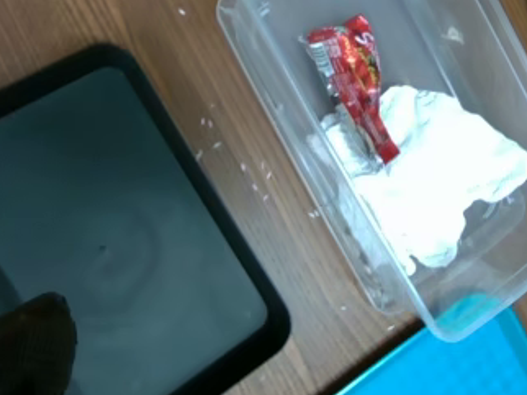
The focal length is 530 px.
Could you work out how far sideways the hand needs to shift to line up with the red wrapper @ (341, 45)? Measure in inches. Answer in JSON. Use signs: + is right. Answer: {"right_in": 0.3}
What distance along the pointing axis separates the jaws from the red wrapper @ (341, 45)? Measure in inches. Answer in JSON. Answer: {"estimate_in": 15.0}
